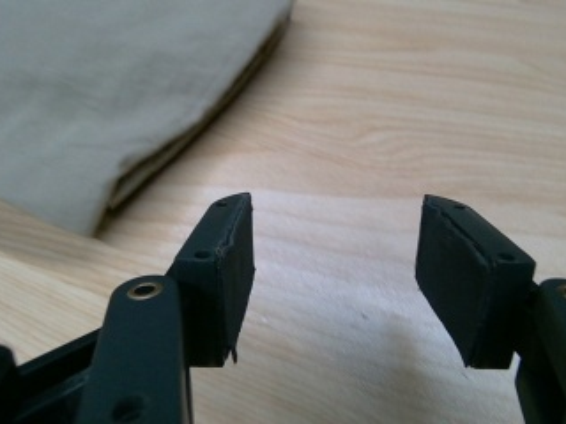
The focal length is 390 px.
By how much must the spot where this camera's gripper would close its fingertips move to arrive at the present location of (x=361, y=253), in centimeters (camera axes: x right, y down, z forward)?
(1.3, 0.9, 2.7)

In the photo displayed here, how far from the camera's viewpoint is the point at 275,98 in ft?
0.64

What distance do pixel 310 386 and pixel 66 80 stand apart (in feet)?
0.52

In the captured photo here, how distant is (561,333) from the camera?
0.189 ft

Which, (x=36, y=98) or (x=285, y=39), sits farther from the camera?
(x=285, y=39)

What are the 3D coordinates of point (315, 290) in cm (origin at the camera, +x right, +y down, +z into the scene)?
(1.2, 2.7, 13.3)

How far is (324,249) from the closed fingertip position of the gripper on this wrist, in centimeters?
3.1

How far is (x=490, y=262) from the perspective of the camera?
6.9cm

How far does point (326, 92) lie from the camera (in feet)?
0.64

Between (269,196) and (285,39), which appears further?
(285,39)

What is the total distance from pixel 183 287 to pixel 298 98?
0.14m

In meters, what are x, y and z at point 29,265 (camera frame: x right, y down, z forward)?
(-0.099, 0.021, 0.156)

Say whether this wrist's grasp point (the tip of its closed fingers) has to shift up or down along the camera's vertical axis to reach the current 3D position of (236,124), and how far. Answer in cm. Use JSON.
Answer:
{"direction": "up", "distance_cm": 4.9}

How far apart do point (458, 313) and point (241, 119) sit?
14.1 centimetres

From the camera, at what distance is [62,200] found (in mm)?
149

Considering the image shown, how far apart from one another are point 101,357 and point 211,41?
0.16 meters

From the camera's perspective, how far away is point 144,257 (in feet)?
0.50

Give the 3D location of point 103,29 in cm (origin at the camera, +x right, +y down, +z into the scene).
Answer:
(-8.0, -8.2, 17.6)

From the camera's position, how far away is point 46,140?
161 mm

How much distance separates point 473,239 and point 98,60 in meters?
0.17

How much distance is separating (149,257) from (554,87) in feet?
0.65

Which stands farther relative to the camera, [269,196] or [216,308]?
[269,196]

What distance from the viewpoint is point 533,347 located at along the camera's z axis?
6.8cm

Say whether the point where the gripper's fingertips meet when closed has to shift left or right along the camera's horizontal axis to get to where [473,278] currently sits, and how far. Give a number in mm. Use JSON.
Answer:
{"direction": "right", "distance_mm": 23}

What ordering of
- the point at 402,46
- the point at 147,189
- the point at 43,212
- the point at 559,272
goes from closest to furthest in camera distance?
the point at 559,272, the point at 43,212, the point at 147,189, the point at 402,46

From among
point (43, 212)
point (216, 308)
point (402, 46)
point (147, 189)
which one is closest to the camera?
point (216, 308)

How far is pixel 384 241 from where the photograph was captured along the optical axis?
140 mm
